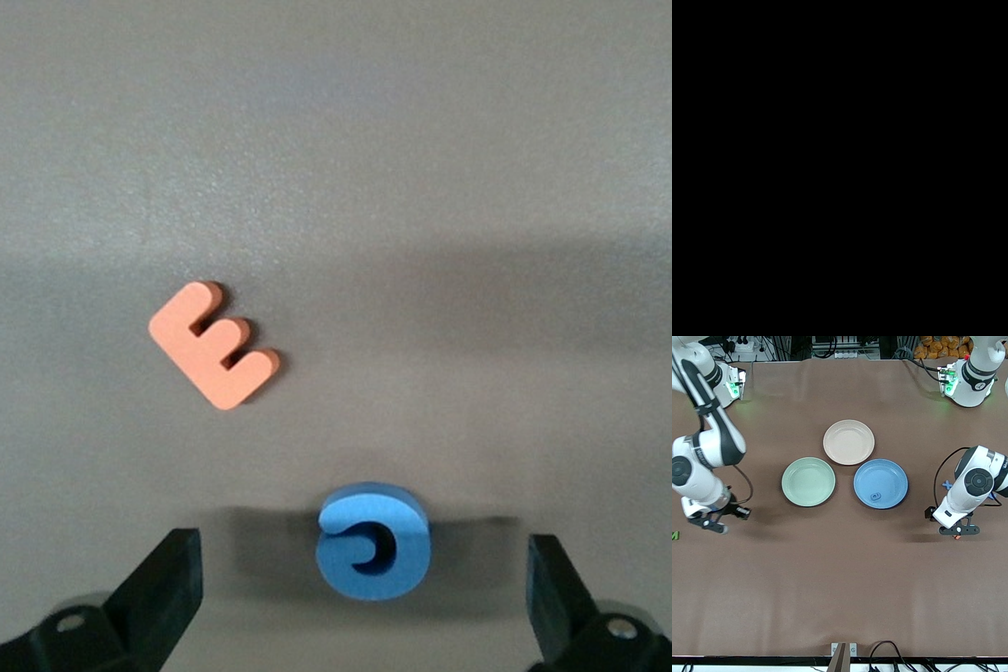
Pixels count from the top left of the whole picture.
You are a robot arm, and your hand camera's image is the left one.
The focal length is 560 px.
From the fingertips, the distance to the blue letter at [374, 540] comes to 0.6 in.
